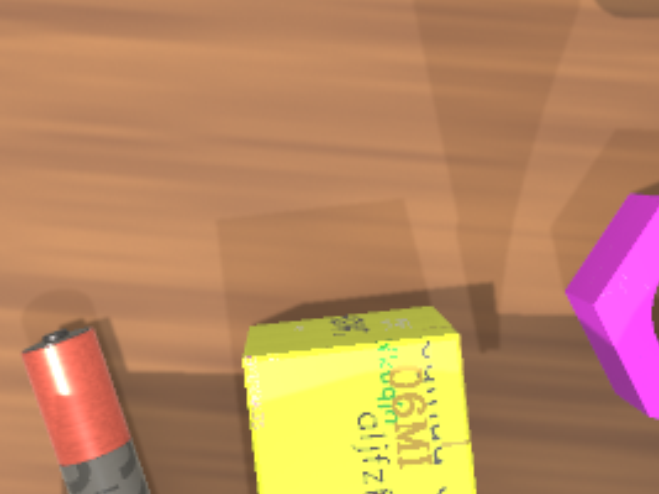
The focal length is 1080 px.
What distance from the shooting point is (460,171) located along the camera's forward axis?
0.21 meters

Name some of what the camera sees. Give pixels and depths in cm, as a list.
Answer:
- battery (99,465): 19.6 cm

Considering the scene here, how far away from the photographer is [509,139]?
0.684 feet

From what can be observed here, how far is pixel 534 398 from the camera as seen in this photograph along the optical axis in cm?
21.3

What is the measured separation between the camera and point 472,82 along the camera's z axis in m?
0.21

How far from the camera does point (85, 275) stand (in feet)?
0.68
